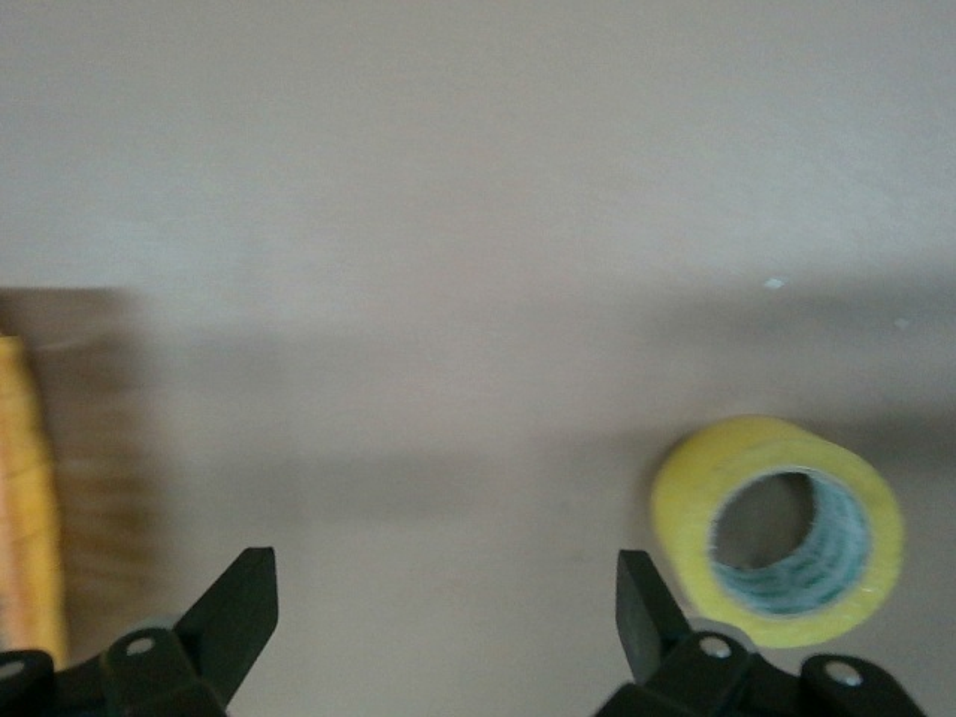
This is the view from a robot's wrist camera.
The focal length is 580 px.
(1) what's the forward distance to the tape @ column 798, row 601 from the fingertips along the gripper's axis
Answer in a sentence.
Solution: Measured along the approach axis, the fingertips are short of the tape @ column 798, row 601 by 12.1 cm.
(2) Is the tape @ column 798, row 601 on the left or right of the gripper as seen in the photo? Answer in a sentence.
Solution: Horizontally, the tape @ column 798, row 601 is offset from the gripper to the right.
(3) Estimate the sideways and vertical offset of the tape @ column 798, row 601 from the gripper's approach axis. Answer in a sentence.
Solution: The in-plane displacement from the gripper axis to the tape @ column 798, row 601 amounts to 17.0 cm to the right and 6.8 cm down.
